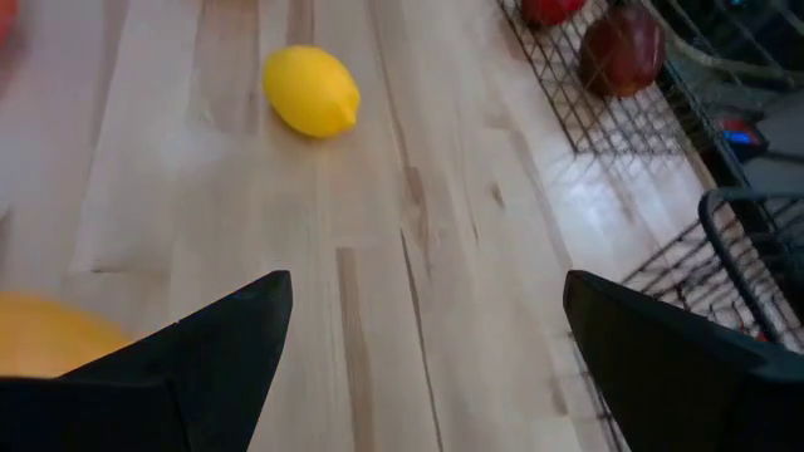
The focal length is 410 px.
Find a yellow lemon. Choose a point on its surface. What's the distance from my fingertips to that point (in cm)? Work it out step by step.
Where the fingertips would meet: at (441, 294), depth ≈ 10.9 cm
Yellow lemon: at (308, 83), depth ≈ 24.6 cm
Ahead = object depth - fingertip depth = 24.6 - 10.9 = 13.7 cm
Right of the fingertips ≈ -6.6 cm
Down from the fingertips ≈ -10.3 cm
Distance = √(ahead² + right² + down²) = √(13.7² + (-6.6)² + (-10.3)²) = 18.4 cm
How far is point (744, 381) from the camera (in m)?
0.06
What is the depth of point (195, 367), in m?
0.07
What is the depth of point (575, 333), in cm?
10.3
